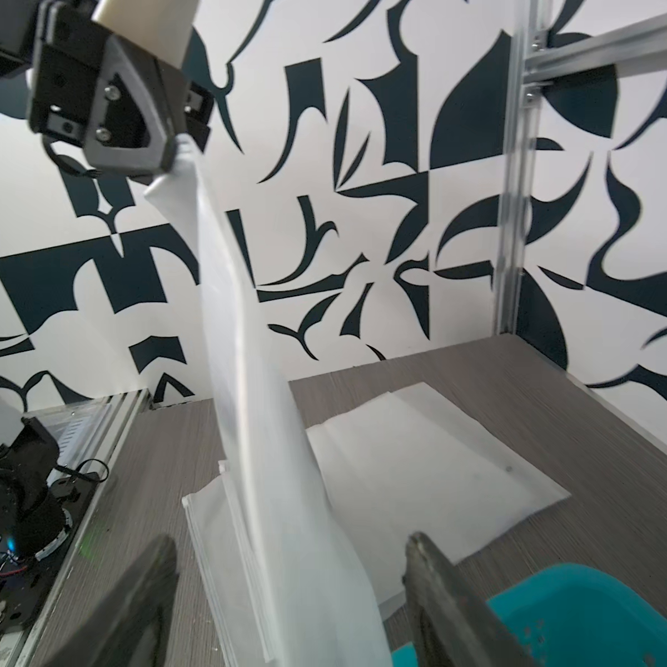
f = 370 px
(1) Compared with the jaws, is the blue basket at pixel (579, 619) on the left or the right?
Solution: right
(2) Question for the scene: gripper goes 4 cm ahead in its facing direction — is the blue basket still beyond it?
Solution: yes
(3) From the wrist camera's point of view, how high or low is the blue basket relative to the gripper's aim? Report lengths in centimeters.
Solution: down 17.7 cm
